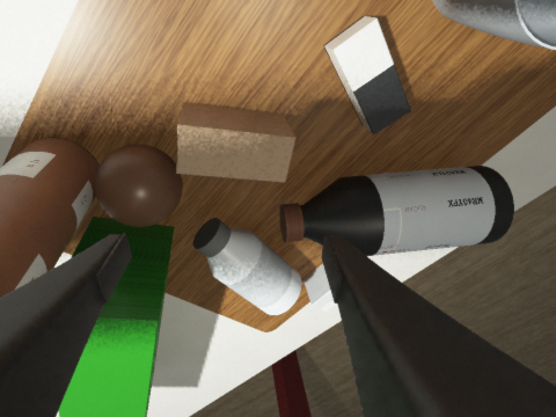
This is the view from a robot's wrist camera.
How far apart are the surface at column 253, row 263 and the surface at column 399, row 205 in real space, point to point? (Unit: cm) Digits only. 12
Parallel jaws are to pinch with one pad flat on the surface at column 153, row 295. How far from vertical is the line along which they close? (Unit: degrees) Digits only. 90
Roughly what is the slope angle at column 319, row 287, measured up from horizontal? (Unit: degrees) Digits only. 90
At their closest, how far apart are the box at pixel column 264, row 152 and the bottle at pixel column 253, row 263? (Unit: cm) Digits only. 5
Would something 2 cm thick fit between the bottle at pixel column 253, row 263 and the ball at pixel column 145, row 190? Yes.
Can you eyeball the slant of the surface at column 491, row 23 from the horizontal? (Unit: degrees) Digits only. 86
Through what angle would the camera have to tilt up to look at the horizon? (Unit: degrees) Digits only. 54
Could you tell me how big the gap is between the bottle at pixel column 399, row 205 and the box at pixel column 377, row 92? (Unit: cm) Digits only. 3
